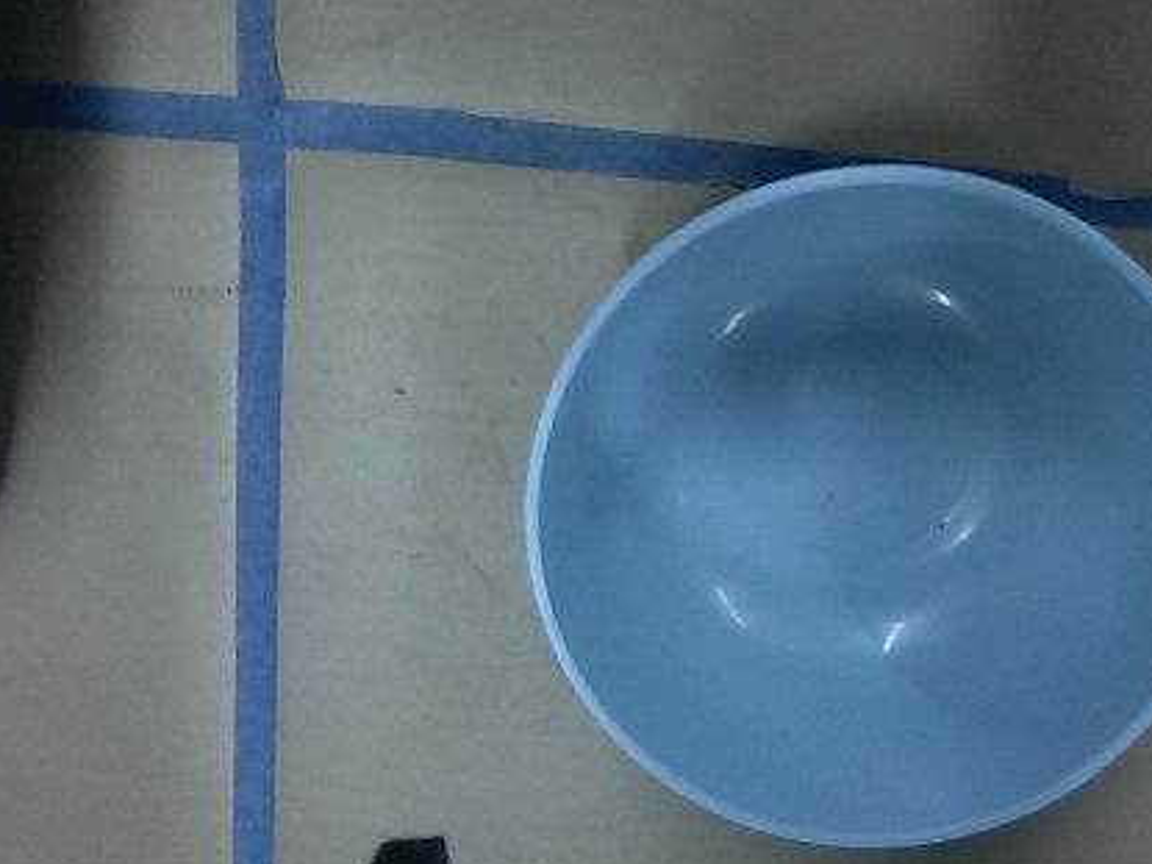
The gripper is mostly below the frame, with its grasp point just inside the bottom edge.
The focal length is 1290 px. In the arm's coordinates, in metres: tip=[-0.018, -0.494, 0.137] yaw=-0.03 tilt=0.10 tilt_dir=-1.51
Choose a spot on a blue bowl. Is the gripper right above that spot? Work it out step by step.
Blue bowl: at (884, 501)
Going straight down, the gripper lands at: (786, 516)
Error right in the picture ≈ 0.023 m
Error up in the picture ≈ 0.003 m
Picture right, in the arm's axes = (cos(yaw), sin(yaw)) = (cos(-0.03), sin(-0.03)) = (1.000, -0.030)
Picture up, in the arm's axes = (-sin(yaw), cos(yaw)) = (0.030, 1.000)
Move = error right · picture right + error up · picture up = 0.023 · (1.000, -0.030) + 0.003 · (0.030, 1.000) = (0.023, 0.002) m
Goal = tip + move = (-0.018, -0.494) + (0.023, 0.002) = (0.005, -0.492) m
Length of the move = √(0.023² + 0.002²) = 0.023 m
Lined up (within 0.02 m)? 0.023 ≥ 0.02, so no
